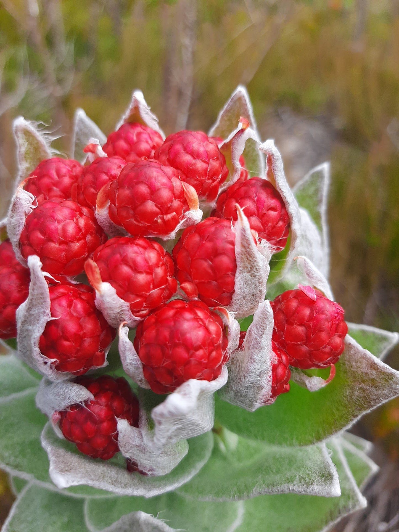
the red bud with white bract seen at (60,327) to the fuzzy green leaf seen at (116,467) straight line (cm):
3.7
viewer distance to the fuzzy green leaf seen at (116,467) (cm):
12.6
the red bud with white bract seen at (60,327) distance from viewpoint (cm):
11.2
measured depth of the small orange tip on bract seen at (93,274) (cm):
10.9
